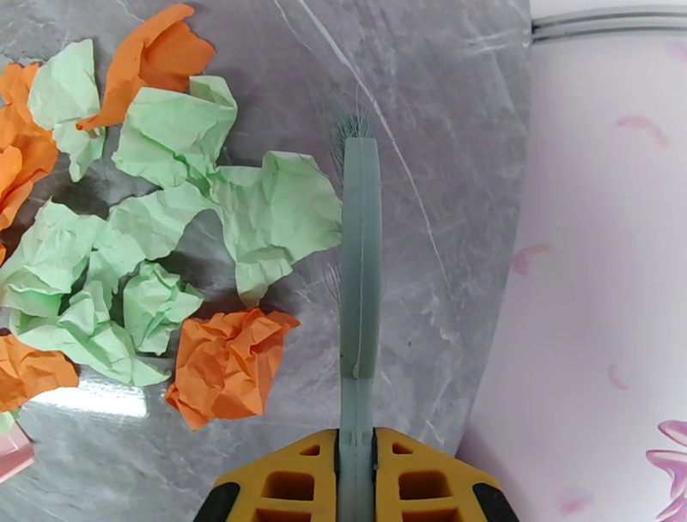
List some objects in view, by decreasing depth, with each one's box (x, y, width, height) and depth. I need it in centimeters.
1. pink plastic object: [459, 34, 228, 488]; 33.3 cm
2. light green crumpled paper: [210, 152, 132, 155]; 21.1 cm
3. orange crumpled paper: [166, 309, 134, 121]; 19.0 cm
4. light green crumpled paper: [123, 262, 80, 93]; 16.7 cm
5. light green crumpled paper: [88, 184, 119, 110]; 16.4 cm
6. light green crumpled paper: [112, 76, 125, 112]; 15.5 cm
7. orange crumpled paper: [76, 3, 140, 127]; 15.2 cm
8. light green crumpled paper: [9, 282, 160, 104]; 13.8 cm

